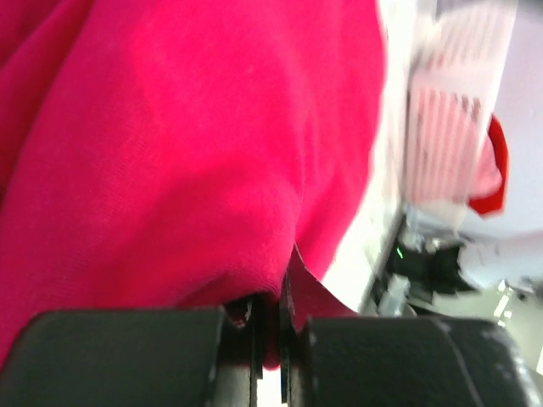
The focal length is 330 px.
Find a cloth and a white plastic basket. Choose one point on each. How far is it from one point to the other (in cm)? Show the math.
Cloth: at (185, 139), depth ≈ 10.4 cm
White plastic basket: at (456, 74), depth ≈ 41.1 cm
Gap in the image plane ≈ 29.1 cm
Depth gap = 41.1 - 10.4 = 30.7 cm
Total distance = √(gap in the image plane² + depth gap²) = √(29.1² + 30.7²) = 42.3 cm
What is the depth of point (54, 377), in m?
0.030
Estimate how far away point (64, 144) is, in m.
0.085
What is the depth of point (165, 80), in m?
0.098
